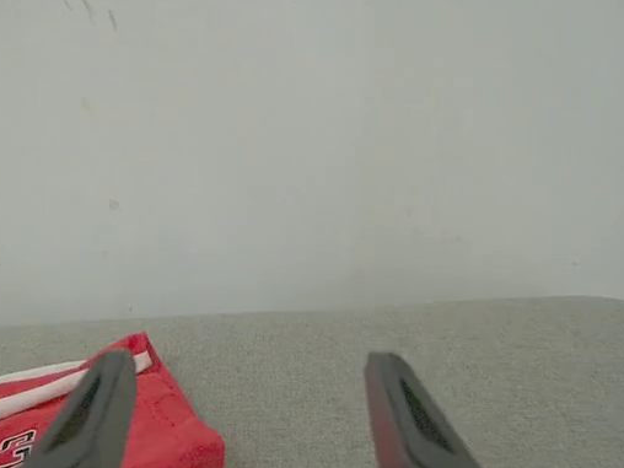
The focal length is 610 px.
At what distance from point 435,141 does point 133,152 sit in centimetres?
26.1

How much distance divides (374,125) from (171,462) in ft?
1.212

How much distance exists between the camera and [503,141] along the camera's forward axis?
0.557 metres

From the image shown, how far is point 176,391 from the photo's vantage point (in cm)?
31.1

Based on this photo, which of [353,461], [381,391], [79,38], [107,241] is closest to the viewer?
[381,391]

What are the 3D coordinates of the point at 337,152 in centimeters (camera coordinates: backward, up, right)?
(-54.6, 6.9, 2.0)

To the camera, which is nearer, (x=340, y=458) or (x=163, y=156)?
(x=340, y=458)

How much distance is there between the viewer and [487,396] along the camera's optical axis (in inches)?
13.36

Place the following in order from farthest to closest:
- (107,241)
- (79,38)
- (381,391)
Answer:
1. (107,241)
2. (79,38)
3. (381,391)

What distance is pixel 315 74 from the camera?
520 mm

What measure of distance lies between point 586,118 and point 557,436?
0.336m

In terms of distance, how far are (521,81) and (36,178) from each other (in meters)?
0.422

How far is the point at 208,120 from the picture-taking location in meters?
0.526

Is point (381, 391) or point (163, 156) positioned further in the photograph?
point (163, 156)

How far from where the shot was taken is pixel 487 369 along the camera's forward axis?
1.200 ft

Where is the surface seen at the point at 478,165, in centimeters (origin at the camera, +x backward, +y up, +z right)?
(-56.3, 5.9, 14.5)

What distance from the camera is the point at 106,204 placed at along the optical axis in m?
0.545

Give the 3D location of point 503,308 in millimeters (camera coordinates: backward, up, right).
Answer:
(-451, -55, 139)

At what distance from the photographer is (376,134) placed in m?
0.544

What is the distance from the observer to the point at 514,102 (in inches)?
21.44

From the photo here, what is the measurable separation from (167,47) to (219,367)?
27.5cm

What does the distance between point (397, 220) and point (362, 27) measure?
0.547 feet

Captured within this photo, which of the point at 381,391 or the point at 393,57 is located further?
the point at 393,57
